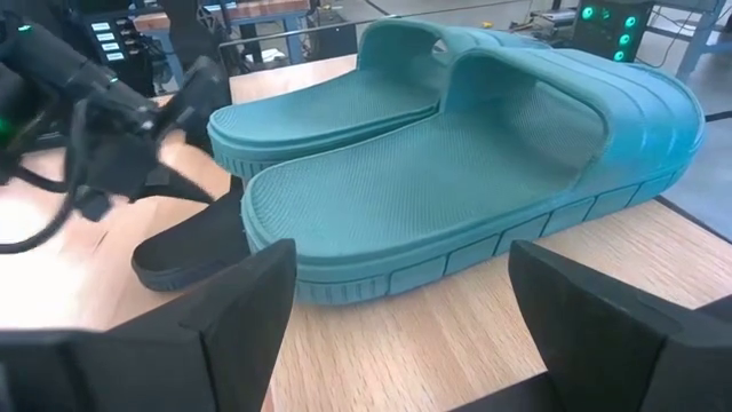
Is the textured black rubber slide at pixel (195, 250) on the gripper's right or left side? left
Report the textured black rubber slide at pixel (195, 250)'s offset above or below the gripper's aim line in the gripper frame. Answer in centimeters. 9.7 centimeters down
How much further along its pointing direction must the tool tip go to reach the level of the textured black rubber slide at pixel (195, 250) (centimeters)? approx. 20.2 centimeters
